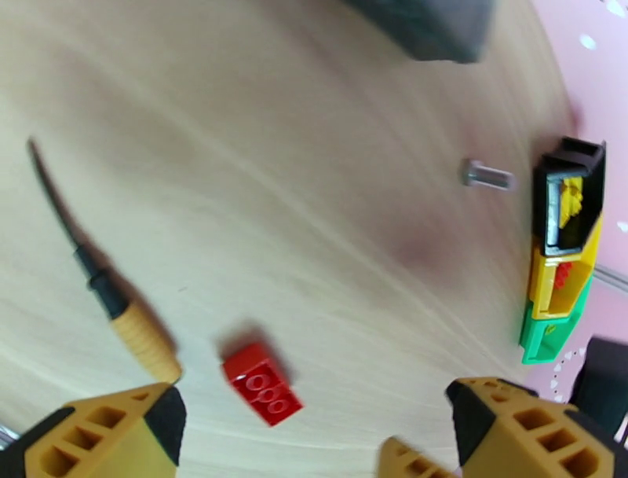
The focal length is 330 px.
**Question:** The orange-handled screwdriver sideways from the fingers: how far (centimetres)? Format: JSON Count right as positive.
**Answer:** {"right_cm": -10}

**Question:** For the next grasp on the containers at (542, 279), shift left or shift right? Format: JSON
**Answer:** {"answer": "right"}

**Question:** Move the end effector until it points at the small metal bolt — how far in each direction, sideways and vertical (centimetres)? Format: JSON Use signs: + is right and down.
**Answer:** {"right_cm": 14, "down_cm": -2}

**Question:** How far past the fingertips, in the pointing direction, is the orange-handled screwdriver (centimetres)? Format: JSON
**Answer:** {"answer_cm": 6}

